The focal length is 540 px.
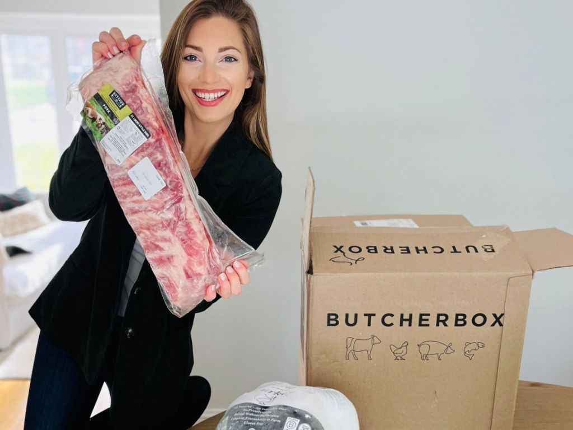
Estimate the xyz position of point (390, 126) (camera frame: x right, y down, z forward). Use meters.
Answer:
(0.33, -0.28, 1.68)

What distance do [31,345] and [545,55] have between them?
102 inches

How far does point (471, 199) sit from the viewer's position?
175cm

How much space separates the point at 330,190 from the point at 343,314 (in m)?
0.92

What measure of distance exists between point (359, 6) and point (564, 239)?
96cm

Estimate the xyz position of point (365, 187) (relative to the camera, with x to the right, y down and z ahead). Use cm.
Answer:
(26, -9, 174)

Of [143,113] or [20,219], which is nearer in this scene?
[143,113]

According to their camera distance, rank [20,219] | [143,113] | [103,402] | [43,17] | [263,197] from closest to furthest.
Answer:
[143,113] < [263,197] < [103,402] < [20,219] < [43,17]

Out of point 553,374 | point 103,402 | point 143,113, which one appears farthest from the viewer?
point 103,402

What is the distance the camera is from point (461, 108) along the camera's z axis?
65.7 inches

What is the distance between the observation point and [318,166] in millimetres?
1715

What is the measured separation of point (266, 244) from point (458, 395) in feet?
3.17

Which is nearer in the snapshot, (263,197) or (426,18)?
(263,197)

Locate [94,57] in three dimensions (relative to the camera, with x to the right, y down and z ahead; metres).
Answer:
(-0.32, -0.26, 0.89)

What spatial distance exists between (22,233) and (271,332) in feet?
8.68

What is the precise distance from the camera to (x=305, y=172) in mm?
1720

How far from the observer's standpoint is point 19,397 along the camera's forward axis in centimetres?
223

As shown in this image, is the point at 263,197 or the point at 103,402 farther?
the point at 103,402

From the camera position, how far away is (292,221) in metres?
1.75

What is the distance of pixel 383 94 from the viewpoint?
1.65 meters

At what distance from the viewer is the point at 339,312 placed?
848mm

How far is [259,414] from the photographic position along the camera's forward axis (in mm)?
727

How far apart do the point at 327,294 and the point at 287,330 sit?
1078mm
